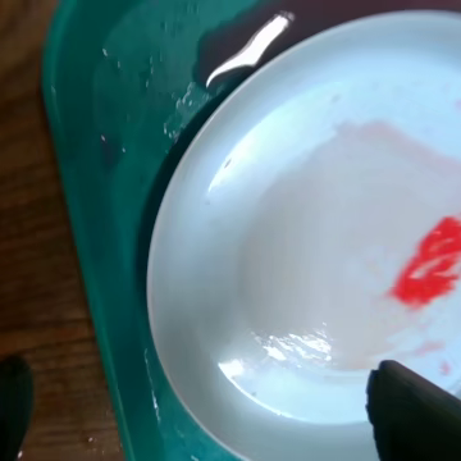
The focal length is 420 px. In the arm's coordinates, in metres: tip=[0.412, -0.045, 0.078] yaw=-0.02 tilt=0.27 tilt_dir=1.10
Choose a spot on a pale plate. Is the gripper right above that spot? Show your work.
Pale plate: pixel (409, 140)
Spot straight below the gripper: (178, 279)
Error right in the image: about 0.093 m
Error up in the image: about 0.055 m
Image right, in the arm's axes = (cos(yaw), sin(yaw)) = (cos(-0.02), sin(-0.02)) = (1.000, -0.020)
Image up, in the arm's axes = (-sin(yaw), cos(yaw)) = (0.020, 1.000)
Move = error right * image right + error up * image up = 0.093 * (1.000, -0.020) + 0.055 * (0.020, 1.000) = (0.094, 0.053) m
Goal = tip + move = (0.412, -0.045) + (0.094, 0.053) = (0.506, 0.008) m
Distance to move = sqrt(0.094^2 + 0.053^2) = 0.108 m
Lined up (within 0.02 m)? 0.108 >= 0.02, so no
